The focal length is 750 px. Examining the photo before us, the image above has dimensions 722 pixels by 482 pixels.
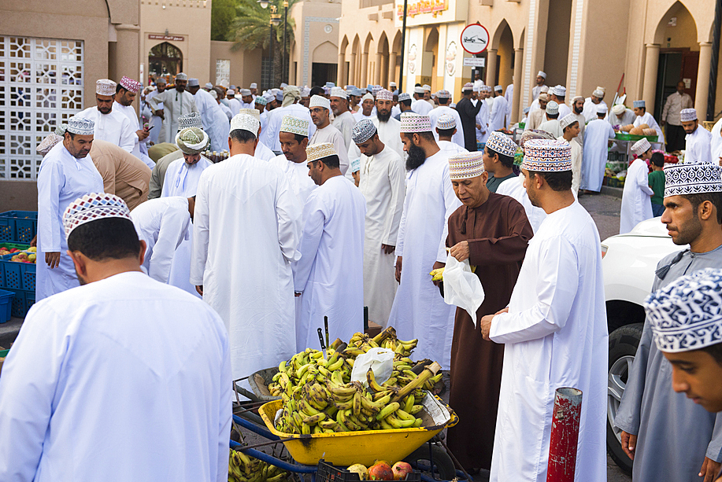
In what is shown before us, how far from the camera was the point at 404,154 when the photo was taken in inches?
436

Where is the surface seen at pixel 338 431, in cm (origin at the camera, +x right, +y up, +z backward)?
(-11, -91, -359)

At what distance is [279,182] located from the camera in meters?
5.25

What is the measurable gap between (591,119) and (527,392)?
47.8ft

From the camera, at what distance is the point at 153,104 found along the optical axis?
14.0m

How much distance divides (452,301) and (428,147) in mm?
2380

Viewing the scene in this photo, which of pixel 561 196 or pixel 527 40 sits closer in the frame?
pixel 561 196

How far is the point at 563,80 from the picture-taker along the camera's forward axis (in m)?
24.2

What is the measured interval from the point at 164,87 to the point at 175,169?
1442 centimetres

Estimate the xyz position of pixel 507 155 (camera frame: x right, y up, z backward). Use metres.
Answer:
(1.11, 0.65, -5.67)

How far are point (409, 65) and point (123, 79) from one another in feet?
73.0

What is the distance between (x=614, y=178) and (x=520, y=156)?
11.4 ft

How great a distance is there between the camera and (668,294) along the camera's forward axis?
5.75 ft

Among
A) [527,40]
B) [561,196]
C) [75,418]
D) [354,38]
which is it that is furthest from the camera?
[354,38]

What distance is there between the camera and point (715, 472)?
2806 millimetres

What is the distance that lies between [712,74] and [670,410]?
33.3ft

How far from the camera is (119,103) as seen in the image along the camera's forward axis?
9803 mm

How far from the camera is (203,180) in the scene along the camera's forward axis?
5215 mm

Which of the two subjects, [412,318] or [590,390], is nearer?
[590,390]

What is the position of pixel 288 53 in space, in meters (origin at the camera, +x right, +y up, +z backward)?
(-4.68, 12.12, -48.60)

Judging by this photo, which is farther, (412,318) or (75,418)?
(412,318)

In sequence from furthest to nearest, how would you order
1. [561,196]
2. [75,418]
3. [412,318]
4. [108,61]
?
[108,61] > [412,318] > [561,196] > [75,418]

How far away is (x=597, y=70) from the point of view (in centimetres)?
1939
